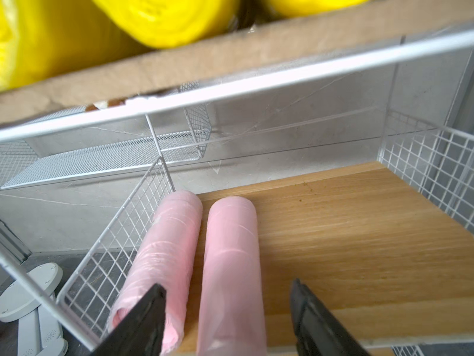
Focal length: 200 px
- Toward which side of the frame must the pink roll at (231, 313) be moved to get to the yellow roll at (23, 41)? Say left or right.
- Left
- The yellow roll at (23, 41) stays put while the pink roll at (231, 313) is moved to it. Is that move closer to the camera or farther from the camera?
- Closer
- Is the yellow roll at (23, 41) located up or down from the pink roll at (231, 313), as seen in the picture?
- Up
